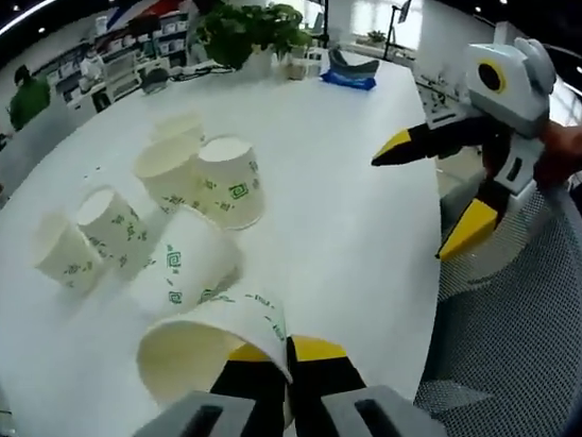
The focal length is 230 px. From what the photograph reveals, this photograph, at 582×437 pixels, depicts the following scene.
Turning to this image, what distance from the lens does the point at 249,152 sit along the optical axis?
0.197 m

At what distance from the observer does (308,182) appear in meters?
0.297

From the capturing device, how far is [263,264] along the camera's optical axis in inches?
8.53

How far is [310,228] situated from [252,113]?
1.087 feet

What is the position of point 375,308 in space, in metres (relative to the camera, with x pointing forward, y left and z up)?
(0.187, -0.080, -0.083)

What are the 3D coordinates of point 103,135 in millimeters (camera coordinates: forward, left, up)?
(454, 546, 256)

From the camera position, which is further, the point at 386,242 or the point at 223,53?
the point at 223,53

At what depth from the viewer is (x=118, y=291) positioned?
18.3 centimetres

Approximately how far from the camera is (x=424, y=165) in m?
0.345

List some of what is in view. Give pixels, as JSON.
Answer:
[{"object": "paper cup", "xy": [209, 342]}]

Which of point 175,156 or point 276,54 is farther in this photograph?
point 276,54

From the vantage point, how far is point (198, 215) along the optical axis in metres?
0.167

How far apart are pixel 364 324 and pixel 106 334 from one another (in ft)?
0.857

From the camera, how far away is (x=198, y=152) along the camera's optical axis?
0.196 meters

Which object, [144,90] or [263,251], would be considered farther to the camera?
[144,90]

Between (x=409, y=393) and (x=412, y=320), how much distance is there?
0.073 meters

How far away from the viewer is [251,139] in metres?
0.368

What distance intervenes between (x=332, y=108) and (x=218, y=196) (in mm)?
393
